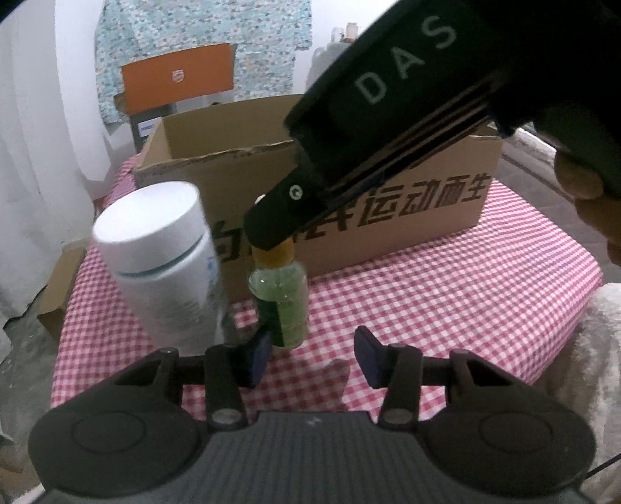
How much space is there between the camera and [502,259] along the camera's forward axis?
248 millimetres

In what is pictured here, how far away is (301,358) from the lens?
0.583ft

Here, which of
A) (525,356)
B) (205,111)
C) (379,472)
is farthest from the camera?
(205,111)

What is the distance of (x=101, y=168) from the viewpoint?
129.0cm

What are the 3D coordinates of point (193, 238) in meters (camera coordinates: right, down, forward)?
(-0.051, -0.011, 0.116)

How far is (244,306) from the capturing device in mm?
210

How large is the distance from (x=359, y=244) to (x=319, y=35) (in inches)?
77.01

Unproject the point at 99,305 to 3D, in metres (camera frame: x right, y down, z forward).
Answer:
(-0.192, 0.037, 0.206)

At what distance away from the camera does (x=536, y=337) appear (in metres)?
0.175

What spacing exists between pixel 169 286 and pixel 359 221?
0.477 feet

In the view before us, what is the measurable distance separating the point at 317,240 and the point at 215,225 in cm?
7.6

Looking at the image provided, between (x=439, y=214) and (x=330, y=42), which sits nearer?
(x=439, y=214)

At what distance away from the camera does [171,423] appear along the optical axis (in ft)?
0.174

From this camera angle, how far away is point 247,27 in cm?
132.4

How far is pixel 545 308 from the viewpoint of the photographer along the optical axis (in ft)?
0.640

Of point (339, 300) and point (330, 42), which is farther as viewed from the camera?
point (330, 42)

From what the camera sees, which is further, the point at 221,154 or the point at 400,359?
the point at 221,154

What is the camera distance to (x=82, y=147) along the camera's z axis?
1052 mm

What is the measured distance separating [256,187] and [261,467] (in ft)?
0.484

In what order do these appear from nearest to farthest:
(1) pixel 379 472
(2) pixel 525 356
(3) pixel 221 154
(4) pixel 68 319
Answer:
(1) pixel 379 472
(3) pixel 221 154
(2) pixel 525 356
(4) pixel 68 319

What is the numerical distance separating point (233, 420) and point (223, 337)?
0.336 ft

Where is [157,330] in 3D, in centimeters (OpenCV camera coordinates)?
(-8.1, 3.4, 13.2)

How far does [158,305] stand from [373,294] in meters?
0.154
